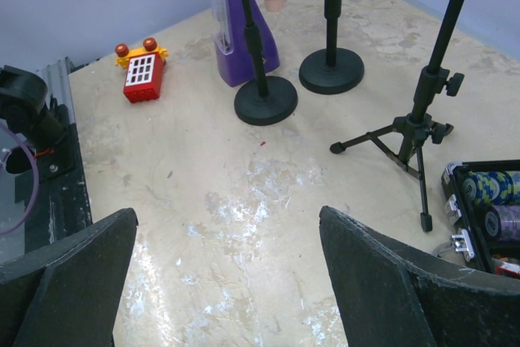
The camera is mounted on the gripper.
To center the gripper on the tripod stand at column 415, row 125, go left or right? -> right
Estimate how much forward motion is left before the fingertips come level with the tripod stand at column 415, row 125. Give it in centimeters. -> 20.3
